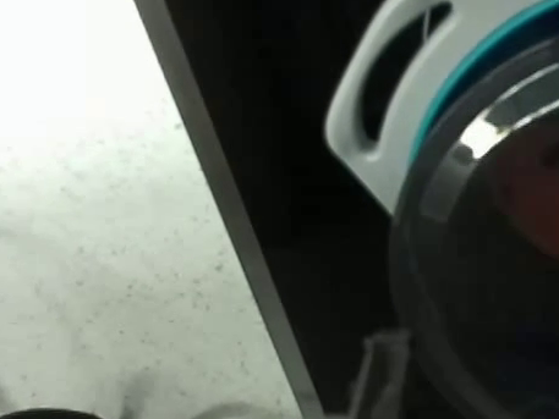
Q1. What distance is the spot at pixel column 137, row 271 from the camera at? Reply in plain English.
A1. I'd say 13.5 inches.

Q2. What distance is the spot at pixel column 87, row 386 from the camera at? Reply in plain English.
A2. I'd say 15.2 inches.

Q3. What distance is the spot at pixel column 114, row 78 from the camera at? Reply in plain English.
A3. I'd say 11.7 inches.

